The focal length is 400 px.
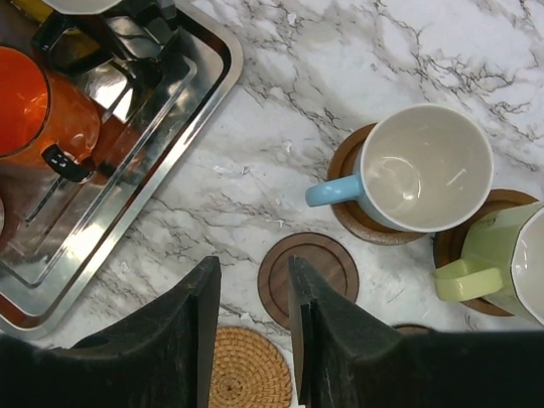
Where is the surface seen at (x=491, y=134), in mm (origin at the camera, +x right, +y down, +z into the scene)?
(198, -63, 357)

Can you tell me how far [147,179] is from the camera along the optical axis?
0.371m

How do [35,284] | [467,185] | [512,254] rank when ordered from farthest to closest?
[35,284]
[467,185]
[512,254]

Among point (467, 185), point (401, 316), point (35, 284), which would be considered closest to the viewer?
point (467, 185)

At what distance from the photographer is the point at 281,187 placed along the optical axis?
366mm

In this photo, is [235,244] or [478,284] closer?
[478,284]

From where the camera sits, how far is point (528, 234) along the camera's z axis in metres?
0.247

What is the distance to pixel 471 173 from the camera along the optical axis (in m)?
0.260

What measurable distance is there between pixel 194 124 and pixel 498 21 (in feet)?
0.968

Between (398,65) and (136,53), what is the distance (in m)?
0.232

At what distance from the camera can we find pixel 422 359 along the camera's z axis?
0.108 ft

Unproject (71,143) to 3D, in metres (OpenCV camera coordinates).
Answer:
(-0.171, -0.051, 0.336)

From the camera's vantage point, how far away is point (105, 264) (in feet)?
1.216

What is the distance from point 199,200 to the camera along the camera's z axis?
0.370 metres

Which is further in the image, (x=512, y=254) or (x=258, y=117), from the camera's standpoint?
(x=258, y=117)

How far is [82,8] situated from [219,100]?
0.426 ft

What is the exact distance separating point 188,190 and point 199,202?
1.6cm

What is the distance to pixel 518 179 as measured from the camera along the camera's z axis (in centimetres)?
35.2

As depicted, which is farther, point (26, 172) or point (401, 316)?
point (26, 172)

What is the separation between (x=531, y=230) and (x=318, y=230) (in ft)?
0.545

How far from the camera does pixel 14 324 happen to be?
366 mm

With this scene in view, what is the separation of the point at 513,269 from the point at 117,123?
346 mm

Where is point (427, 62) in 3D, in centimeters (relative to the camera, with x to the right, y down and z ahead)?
(14.3, -13.0, 36.7)
